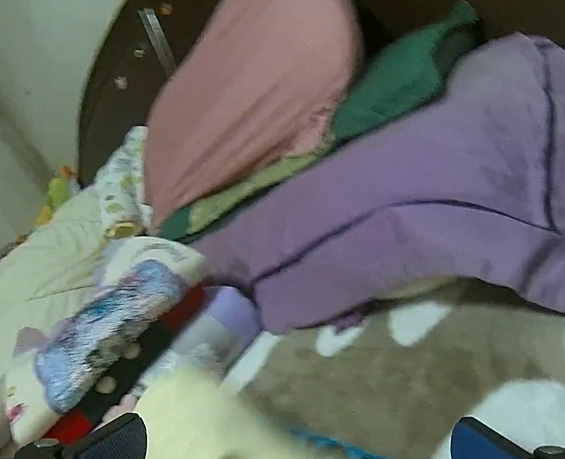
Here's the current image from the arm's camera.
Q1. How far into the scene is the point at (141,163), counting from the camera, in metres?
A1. 0.907 m

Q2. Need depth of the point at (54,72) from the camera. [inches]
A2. 52.2 in

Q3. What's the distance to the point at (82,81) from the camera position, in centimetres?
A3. 126.0 cm

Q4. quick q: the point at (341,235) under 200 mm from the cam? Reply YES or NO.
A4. NO

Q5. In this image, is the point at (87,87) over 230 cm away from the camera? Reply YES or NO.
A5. NO

